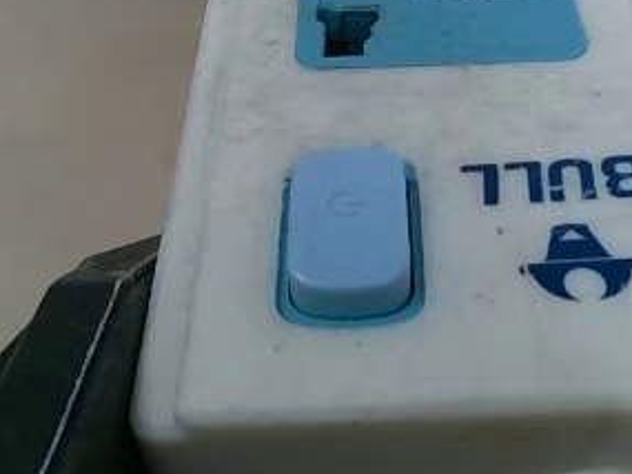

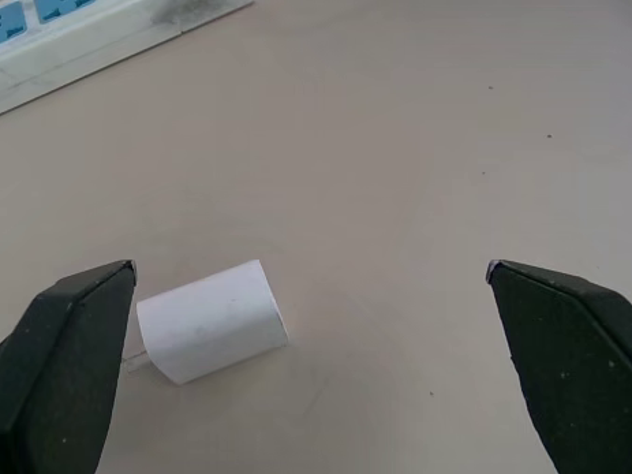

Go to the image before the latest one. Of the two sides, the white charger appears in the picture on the right.
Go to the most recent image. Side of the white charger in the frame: left.
